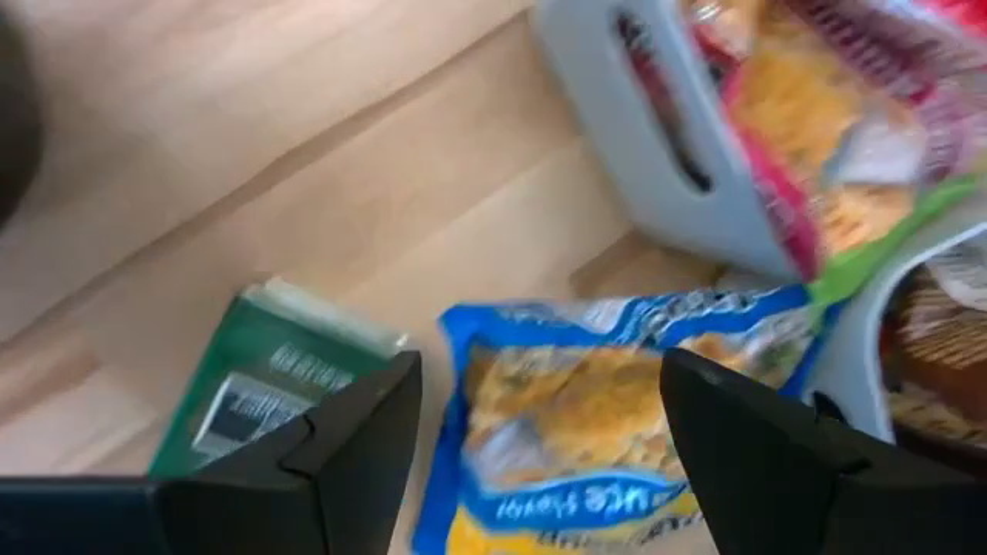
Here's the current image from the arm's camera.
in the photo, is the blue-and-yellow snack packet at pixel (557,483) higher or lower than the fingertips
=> Lower.
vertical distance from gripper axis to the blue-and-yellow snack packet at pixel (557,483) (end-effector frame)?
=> 5.0cm down.
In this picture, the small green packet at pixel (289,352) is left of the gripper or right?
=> Left.
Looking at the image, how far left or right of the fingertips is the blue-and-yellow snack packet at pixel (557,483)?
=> 0.7cm to the right.
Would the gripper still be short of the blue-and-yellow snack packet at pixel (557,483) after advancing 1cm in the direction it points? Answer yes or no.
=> Yes.
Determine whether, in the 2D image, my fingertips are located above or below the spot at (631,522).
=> Above.
